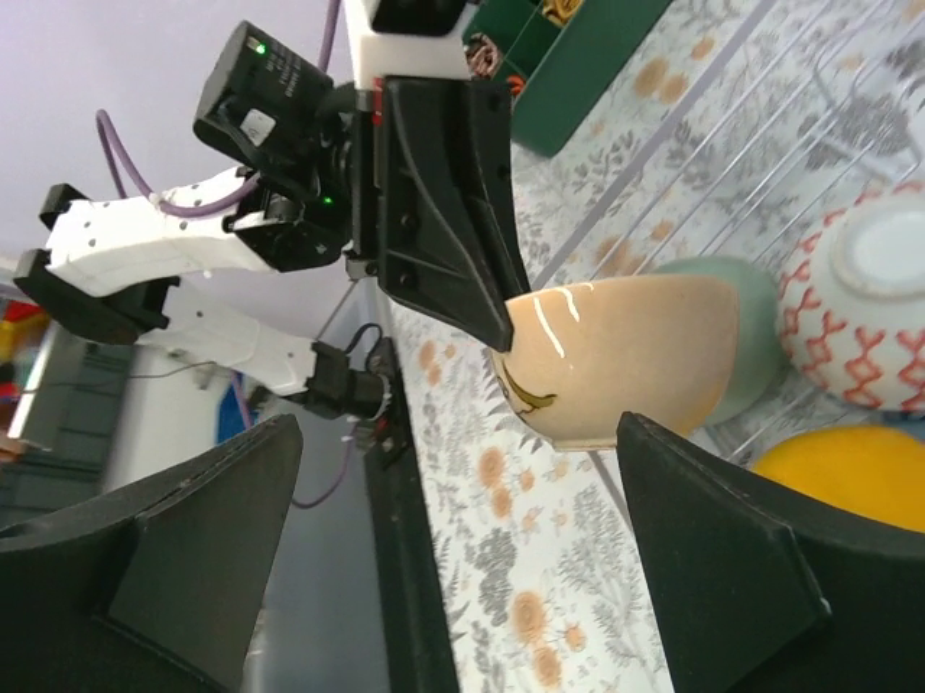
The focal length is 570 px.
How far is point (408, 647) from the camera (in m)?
0.604
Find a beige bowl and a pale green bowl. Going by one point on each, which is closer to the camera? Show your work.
Beige bowl: pixel (640, 345), depth ≈ 20.9 cm
Pale green bowl: pixel (759, 354), depth ≈ 33.8 cm
Depths: 20.9 < 33.8
Answer: beige bowl
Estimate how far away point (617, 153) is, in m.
0.551
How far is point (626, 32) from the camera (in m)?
0.552
